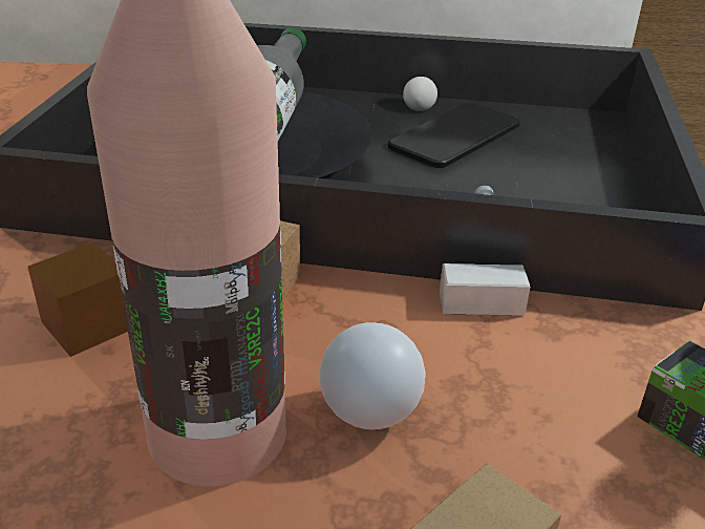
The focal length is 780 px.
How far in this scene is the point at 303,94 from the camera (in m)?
0.897

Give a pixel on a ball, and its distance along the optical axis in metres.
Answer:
(371, 376), 0.459 metres

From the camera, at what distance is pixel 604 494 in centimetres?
46.2

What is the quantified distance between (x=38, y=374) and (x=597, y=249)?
42.0 centimetres

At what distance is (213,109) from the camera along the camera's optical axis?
33.1cm

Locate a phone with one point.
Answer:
(453, 134)

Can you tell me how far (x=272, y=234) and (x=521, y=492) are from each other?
19.5cm

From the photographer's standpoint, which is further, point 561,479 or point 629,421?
point 629,421

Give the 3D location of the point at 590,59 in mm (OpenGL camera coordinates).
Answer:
(272, 235, -905)

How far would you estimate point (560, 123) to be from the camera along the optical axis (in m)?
0.901

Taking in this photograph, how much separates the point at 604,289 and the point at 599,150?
10.75 inches

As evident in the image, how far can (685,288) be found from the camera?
60.6cm

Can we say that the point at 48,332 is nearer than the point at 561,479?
No

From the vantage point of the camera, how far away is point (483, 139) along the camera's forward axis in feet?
2.763

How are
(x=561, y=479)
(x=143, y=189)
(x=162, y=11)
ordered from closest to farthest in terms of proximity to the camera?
(x=162, y=11) < (x=143, y=189) < (x=561, y=479)

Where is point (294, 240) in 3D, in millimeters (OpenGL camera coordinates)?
(-46, 18, -606)

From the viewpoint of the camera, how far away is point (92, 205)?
65.8 cm

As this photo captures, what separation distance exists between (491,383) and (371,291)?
132mm

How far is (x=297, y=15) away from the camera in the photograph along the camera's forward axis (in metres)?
1.084

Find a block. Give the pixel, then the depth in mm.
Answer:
(484, 289), 588 mm
